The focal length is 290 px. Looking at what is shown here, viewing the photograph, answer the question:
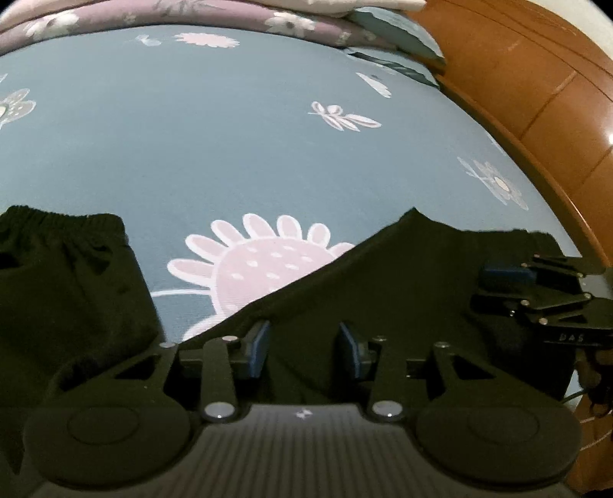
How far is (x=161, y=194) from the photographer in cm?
19.8

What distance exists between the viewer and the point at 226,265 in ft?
0.604

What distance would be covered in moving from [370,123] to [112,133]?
0.358 meters

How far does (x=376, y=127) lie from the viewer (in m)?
0.399

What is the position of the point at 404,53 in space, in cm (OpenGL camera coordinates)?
(38.3, 80.4, -84.6)

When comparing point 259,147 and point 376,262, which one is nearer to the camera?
point 376,262

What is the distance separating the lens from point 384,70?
754 mm

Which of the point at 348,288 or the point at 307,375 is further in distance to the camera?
the point at 348,288

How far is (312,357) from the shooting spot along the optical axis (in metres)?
0.159

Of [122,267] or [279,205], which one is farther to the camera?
[279,205]

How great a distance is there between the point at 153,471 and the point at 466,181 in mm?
513

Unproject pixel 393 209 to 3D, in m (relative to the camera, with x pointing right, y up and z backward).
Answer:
(0.092, 0.053, -0.283)

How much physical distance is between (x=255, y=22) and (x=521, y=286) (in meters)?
0.910

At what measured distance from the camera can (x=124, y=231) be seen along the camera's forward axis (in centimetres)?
16.0

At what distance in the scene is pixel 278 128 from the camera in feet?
1.000

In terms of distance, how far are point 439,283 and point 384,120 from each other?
12.96 inches

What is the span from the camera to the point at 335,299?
0.188 metres

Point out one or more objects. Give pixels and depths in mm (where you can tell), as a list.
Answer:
- blue-grey sheet [230,153]: 252 mm
- glossy wooden headboard [536,95]
